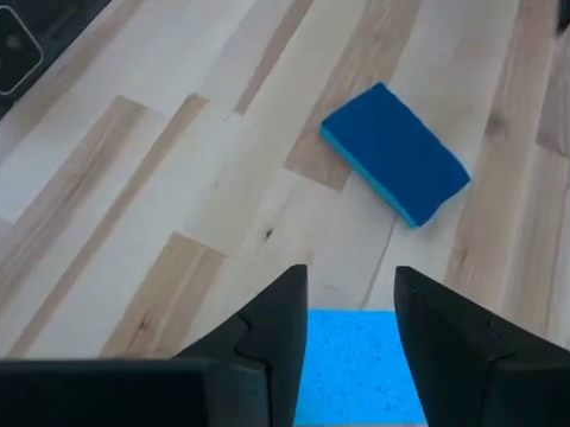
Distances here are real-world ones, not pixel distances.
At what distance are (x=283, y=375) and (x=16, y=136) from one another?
27.7cm

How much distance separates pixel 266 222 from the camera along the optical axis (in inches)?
10.21

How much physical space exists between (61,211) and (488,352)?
0.851 feet

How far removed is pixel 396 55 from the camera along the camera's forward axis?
1.061ft

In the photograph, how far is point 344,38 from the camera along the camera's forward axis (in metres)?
0.325

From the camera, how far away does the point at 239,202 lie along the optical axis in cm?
26.3

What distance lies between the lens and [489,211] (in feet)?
0.905

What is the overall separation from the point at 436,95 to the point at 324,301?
0.194 m

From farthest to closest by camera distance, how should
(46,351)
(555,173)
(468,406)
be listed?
(555,173) → (46,351) → (468,406)

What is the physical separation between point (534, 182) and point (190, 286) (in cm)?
26.5

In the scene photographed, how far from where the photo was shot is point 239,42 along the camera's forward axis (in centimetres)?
31.3

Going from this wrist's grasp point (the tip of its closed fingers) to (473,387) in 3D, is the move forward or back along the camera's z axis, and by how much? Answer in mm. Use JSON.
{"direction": "back", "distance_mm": 45}

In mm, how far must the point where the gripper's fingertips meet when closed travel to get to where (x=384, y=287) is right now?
151

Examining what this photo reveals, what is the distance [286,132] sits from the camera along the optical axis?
286mm

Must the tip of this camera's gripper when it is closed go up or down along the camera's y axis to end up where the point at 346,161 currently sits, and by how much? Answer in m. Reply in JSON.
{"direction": "up", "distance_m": 0.056}

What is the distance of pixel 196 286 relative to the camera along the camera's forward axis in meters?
0.241

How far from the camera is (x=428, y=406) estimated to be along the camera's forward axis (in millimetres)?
83

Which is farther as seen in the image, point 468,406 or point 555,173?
point 555,173

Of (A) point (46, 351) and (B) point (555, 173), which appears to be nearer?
(A) point (46, 351)

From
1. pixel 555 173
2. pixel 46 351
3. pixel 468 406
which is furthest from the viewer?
pixel 555 173

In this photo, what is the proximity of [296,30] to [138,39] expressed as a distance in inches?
4.90

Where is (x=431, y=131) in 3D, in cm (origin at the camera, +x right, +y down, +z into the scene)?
(11.5, -6.5, 29.7)

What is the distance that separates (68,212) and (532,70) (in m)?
0.388

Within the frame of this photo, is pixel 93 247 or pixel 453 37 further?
pixel 453 37

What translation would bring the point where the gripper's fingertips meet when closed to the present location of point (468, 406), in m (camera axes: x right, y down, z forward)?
(0.013, 0.014, -0.043)

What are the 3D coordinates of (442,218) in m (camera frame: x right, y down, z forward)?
(0.112, 0.004, 0.270)

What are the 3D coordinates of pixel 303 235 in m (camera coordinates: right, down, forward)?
(0.013, 0.014, 0.258)
